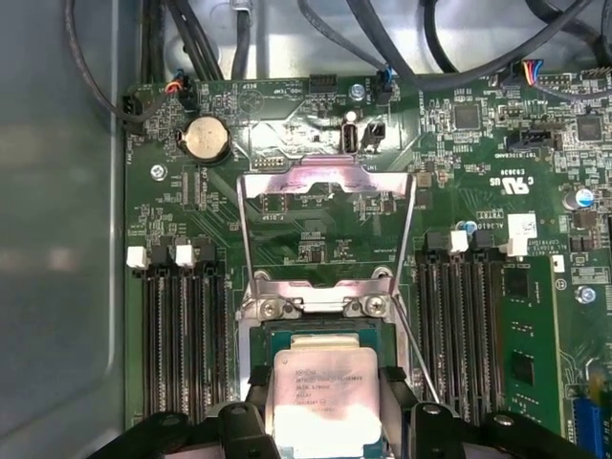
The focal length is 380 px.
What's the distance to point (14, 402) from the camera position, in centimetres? 11.1
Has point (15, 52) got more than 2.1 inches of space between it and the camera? Yes.
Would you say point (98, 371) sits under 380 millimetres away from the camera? Yes.
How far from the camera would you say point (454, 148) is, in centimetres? 17.8
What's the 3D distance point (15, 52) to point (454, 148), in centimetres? 17.2
